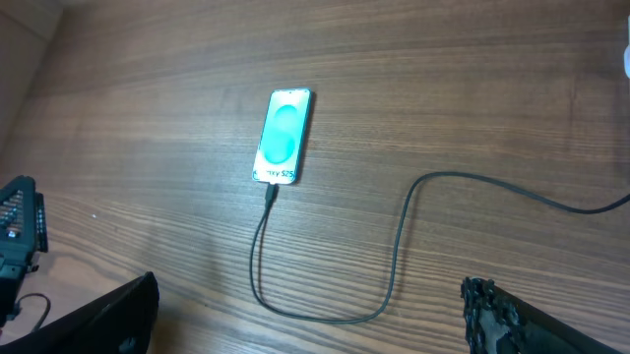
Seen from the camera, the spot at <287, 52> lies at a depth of 521 mm.
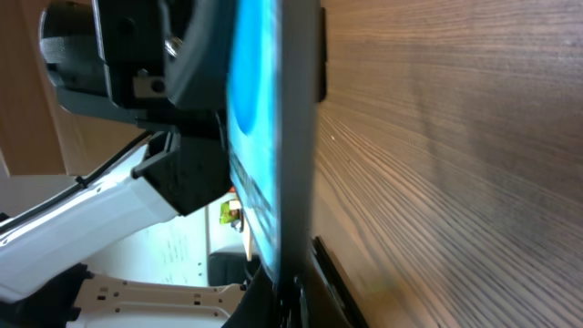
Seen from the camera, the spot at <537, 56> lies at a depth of 184 mm.
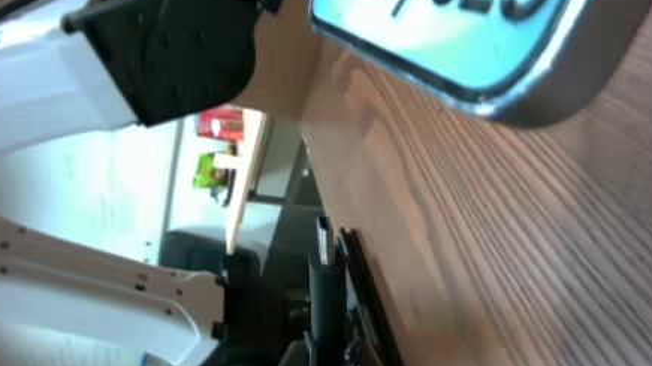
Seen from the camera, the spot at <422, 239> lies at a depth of 411 mm.
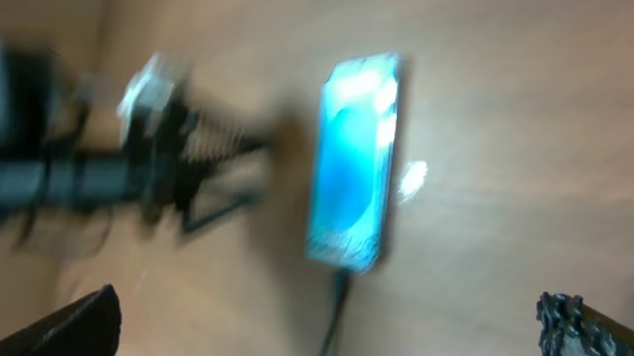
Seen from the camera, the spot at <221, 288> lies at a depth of 442 mm.
